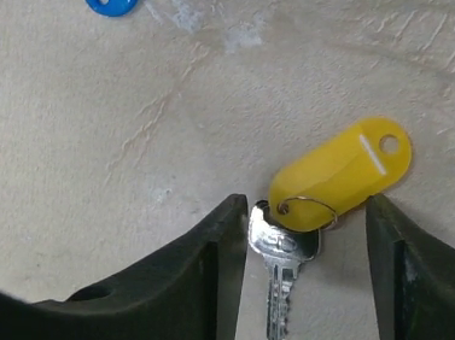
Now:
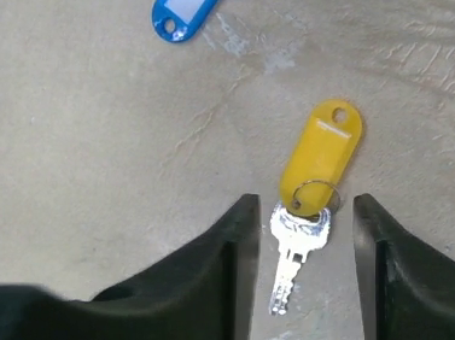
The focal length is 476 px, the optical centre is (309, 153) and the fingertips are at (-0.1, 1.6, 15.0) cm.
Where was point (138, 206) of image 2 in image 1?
[84, 216]
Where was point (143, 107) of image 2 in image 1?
[79, 98]
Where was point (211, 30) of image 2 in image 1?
[156, 0]
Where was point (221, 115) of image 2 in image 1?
[174, 106]
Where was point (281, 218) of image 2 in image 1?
[264, 230]
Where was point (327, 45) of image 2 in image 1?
[302, 16]
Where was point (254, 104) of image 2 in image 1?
[213, 92]
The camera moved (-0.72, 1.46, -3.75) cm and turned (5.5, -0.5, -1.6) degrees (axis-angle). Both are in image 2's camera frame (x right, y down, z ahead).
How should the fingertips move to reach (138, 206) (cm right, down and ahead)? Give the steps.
Same point in image 1: (84, 216)
Lens distortion: small
Without the rotation = (84, 216) rotated by (-5.5, 0.5, 1.6) degrees = (83, 256)
Shift in x = 83 - 138 = -55 px
Pixels from centre = 83 - 309 = -226 px
Depth = (focal length * move right - pixels from centre * move ahead) / shift = (476 * (-0.72) - (-226) * (-3.75)) / (-55) = (-342.72 - 847.5) / (-55) = -1190.22 / (-55) = 21.6 cm
Right of the camera = (x - centre x) * depth / focal length = (138 - 309) * 21.6 / 476 = -7.8 cm
Down from the camera = (y - centre y) * depth / focal length = (206 - 153) * 21.6 / 476 = 2.4 cm
From the fingertips = (right, down, depth) - fingertips = (-7.8, 2.4, 21.6) - (-0.1, 1.6, 15.0) = (-7.7, 0.8, 6.6) cm
Would closing now pinch that exact spot? no
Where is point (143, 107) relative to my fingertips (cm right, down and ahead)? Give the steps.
Same point in image 1: (79, 98)
Lens distortion: small
Without the rotation = (79, 98) rotated by (-5.5, 0.5, 1.6) degrees = (87, 138)
Shift in x = 87 - 143 = -56 px
Pixels from centre = 87 - 309 = -222 px
Depth = (focal length * move right - pixels from centre * move ahead) / shift = (476 * (-0.72) - (-222) * (-3.75)) / (-56) = (-342.72 - 832.5) / (-56) = -1175.22 / (-56) = 21.0 cm
Right of the camera = (x - centre x) * depth / focal length = (143 - 309) * 21.0 / 476 = -7.3 cm
Down from the camera = (y - centre y) * depth / focal length = (107 - 153) * 21.0 / 476 = -2.0 cm
From the fingertips = (right, down, depth) - fingertips = (-7.3, -2.0, 21.0) - (-0.1, 1.6, 15.0) = (-7.2, -3.6, 6.0) cm
Would closing now pinch that exact spot? no
